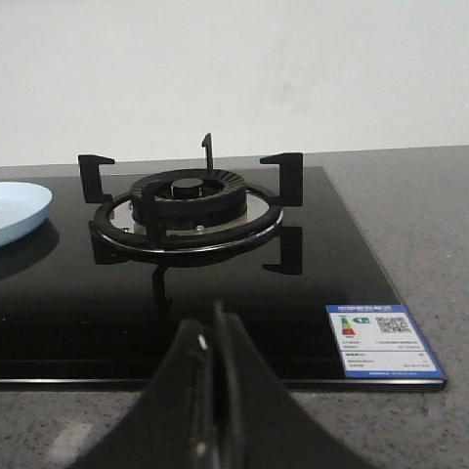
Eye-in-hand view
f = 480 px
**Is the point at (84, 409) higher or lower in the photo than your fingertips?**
Lower.

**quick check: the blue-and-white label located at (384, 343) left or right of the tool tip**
Right.

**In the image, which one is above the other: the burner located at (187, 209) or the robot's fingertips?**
The burner located at (187, 209).

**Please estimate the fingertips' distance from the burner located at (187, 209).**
Approx. 29.4 centimetres.

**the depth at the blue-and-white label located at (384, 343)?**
Approx. 25.7 centimetres.

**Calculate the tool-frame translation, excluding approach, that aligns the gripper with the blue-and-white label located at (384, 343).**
9.3 centimetres right, then 7.9 centimetres down.

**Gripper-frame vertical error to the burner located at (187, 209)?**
6.1 centimetres down.

